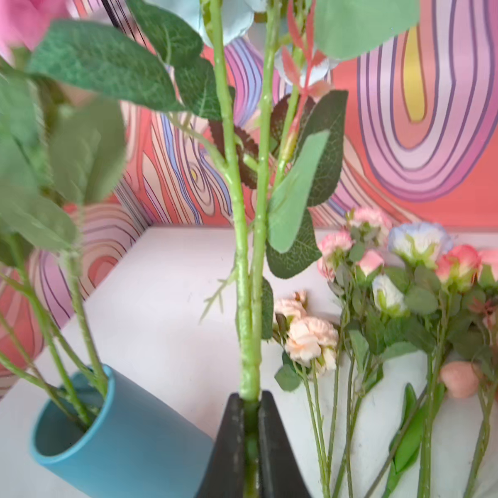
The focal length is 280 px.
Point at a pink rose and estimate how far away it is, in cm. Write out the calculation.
Position in the image: (457, 372)
Edges: (446, 386), (475, 371)
Apparent size = sqrt((475 - 446)^2 + (386 - 371)^2) = 33 px
Real size: about 3.6 cm
Distance from the camera = focal length * real size / apparent size = 280 * 3.6 / 33 = 30.5 cm
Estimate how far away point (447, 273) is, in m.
0.393
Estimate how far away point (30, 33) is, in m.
0.136
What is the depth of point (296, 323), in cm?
41.6
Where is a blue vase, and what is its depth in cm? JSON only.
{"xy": [142, 452], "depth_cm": 23.6}
